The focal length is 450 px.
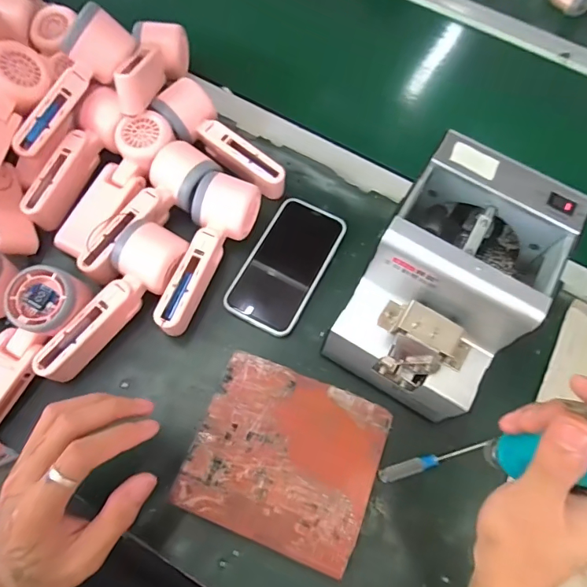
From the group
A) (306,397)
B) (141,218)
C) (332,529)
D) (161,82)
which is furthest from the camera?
(161,82)

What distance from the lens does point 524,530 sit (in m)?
0.25

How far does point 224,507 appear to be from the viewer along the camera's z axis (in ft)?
1.12

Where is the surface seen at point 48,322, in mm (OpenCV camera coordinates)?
(-209, 24, 381)

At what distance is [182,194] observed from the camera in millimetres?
443

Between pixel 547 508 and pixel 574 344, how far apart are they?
25.4 centimetres

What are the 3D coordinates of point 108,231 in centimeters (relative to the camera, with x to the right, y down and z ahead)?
(-17.7, -5.9, 42.7)

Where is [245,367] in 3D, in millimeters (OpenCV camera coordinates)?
(-41, 63, 381)

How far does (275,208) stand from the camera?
0.48 metres

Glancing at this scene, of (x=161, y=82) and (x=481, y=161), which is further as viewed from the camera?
(x=161, y=82)

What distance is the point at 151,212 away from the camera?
0.44 metres

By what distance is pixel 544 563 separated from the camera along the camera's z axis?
0.26 metres

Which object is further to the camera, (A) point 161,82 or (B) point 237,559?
(A) point 161,82

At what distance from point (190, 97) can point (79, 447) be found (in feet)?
1.18

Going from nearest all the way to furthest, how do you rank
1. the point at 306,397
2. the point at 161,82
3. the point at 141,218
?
the point at 306,397, the point at 141,218, the point at 161,82

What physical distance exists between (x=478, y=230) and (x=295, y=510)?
0.840 ft

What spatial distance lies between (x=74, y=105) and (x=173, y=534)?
0.42 m

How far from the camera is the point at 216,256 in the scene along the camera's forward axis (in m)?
0.45

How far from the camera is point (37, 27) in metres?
0.50

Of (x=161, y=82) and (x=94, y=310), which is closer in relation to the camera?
(x=94, y=310)

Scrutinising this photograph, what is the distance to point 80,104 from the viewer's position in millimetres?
461

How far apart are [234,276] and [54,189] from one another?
0.654 ft

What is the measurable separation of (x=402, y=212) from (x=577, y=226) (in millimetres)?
128
